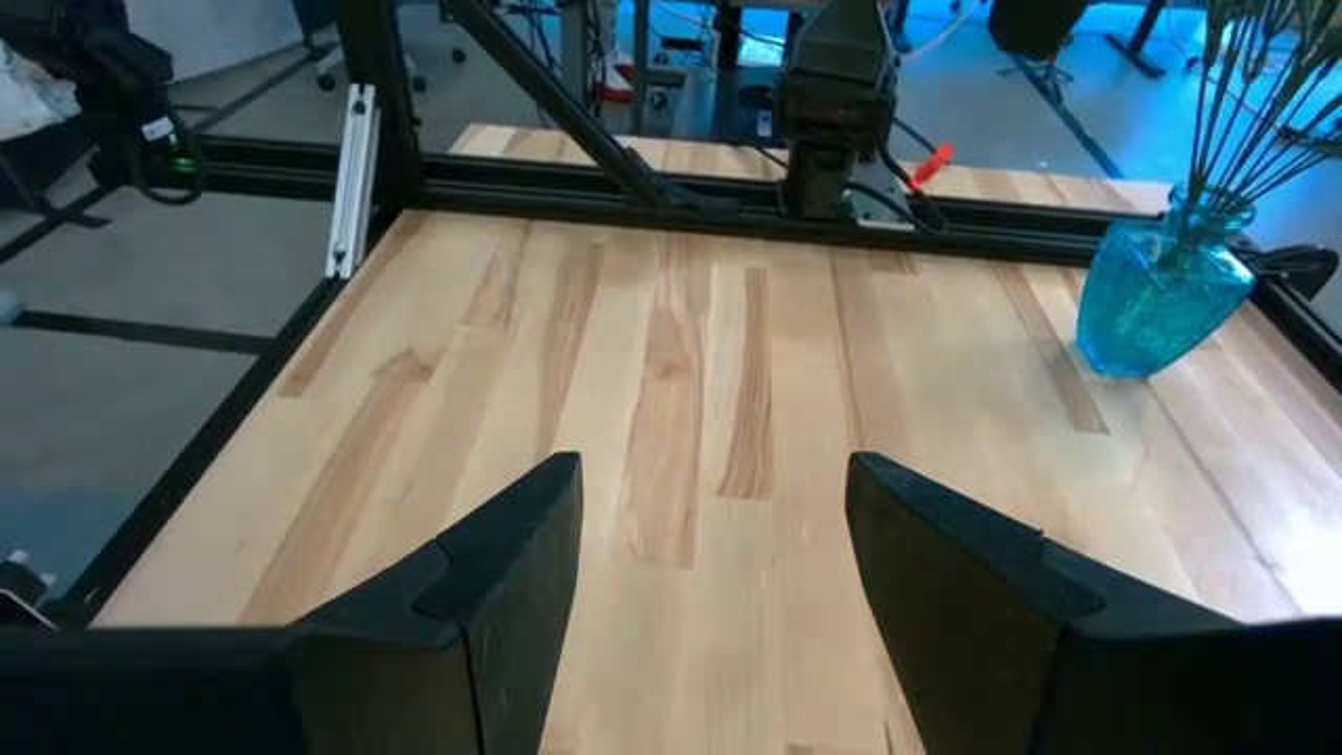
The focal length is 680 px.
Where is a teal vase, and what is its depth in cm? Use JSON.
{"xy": [1166, 282], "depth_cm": 42.2}
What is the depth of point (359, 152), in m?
0.531
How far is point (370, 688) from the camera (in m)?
0.040
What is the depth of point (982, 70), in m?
3.542
